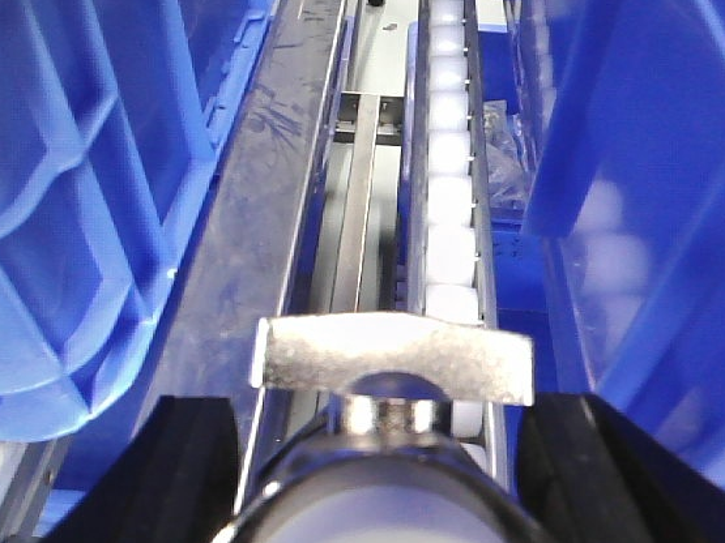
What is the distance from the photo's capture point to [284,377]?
0.11 meters

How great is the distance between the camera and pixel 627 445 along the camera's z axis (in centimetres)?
9.5

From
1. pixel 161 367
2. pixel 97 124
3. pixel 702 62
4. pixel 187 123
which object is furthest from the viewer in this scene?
pixel 187 123

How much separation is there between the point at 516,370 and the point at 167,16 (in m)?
0.22

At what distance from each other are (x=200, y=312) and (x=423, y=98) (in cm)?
21.4

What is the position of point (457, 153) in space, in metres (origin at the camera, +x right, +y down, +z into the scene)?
(0.052, -0.064, 0.352)

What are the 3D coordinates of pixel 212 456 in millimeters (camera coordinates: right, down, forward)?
(-22, 27, 97)

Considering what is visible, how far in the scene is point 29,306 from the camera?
196 millimetres

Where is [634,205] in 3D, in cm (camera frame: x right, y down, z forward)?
(8.3, -2.0, 19.8)

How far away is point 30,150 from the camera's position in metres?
0.18

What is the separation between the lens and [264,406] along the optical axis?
0.23 m

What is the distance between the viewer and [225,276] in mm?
261

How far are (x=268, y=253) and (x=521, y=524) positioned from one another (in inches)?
7.82

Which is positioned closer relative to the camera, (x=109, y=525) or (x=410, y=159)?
(x=109, y=525)

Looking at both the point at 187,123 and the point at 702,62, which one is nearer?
the point at 702,62

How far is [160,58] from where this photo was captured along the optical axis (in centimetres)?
26.5

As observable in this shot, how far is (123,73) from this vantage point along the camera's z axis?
23.3 centimetres

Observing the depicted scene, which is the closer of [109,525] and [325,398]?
[109,525]

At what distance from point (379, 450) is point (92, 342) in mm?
158

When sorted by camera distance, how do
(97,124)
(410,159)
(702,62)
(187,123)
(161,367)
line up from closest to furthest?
(702,62) < (97,124) < (161,367) < (187,123) < (410,159)

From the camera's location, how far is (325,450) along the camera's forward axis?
99 mm

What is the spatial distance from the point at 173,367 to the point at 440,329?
15.2 centimetres

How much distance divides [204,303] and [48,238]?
6.6 centimetres
